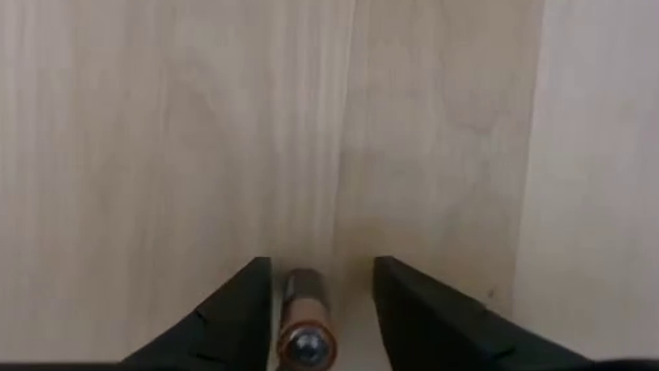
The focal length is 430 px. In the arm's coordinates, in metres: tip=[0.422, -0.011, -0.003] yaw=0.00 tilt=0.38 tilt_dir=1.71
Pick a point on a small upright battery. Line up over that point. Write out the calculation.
Small upright battery: pixel (304, 344)
Where the gripper would land: (322, 273)
Error right in the image ≈ -0.005 m
Error up in the image ≈ -0.008 m
Image right, in the arm's axes = (cos(yaw), sin(yaw)) = (cos(0.00), sin(0.00)) = (1.000, 0.000)
Image up, in the arm's axes = (-sin(yaw), cos(yaw)) = (0.000, 1.000)
Move = error right * image right + error up * image up = -0.005 * (1.000, 0.000) + (-0.008) * (0.000, 1.000) = (-0.005, -0.008) m
Target = tip + move = (0.422, -0.011) + (-0.005, -0.008) = (0.417, -0.019) m
Distance to move = sqrt((-0.005)^2 + (-0.008)^2) = 0.009 m
Lined up to begin with (within 0.02 m)? 0.009 < 0.02, so yes
